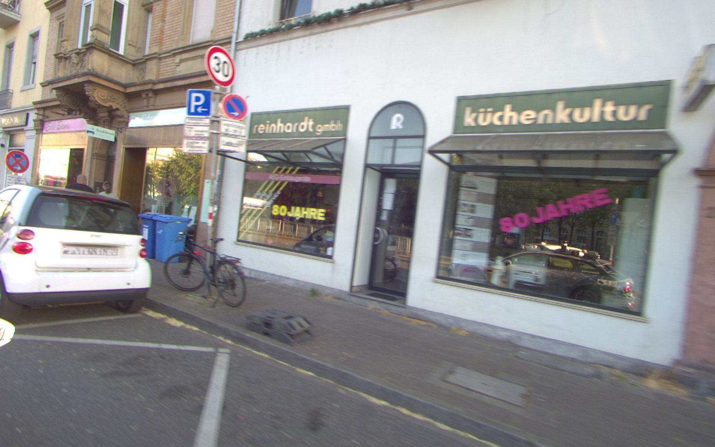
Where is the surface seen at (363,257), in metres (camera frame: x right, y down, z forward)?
(0.08, 0.45, 6.99)

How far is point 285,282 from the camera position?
297 inches

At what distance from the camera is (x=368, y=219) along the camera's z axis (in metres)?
7.00

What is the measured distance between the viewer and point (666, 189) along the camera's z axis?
454 centimetres

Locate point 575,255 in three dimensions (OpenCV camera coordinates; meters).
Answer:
(5.75, 0.56, 9.75)

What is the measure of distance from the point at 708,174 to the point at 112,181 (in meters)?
13.4

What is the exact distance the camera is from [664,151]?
378 centimetres

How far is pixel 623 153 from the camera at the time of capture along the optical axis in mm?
3926

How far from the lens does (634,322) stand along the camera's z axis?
462 cm

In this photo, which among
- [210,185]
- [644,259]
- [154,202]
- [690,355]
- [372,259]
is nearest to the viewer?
[690,355]

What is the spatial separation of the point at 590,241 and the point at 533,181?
3316 mm

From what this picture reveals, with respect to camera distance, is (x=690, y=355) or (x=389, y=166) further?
(x=389, y=166)

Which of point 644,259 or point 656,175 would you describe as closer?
point 656,175

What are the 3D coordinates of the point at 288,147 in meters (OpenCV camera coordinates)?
(-1.26, -1.49, 6.59)

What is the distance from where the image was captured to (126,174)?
36.2ft

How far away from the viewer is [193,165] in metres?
13.0

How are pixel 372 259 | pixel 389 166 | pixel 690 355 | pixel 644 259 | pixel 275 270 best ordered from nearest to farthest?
pixel 690 355, pixel 644 259, pixel 389 166, pixel 372 259, pixel 275 270

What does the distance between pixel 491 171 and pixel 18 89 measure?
20280 millimetres

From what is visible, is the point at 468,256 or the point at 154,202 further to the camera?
the point at 154,202

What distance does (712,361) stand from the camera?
4.18 meters

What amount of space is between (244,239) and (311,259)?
216cm

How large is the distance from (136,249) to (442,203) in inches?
179

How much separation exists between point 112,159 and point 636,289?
1426 cm
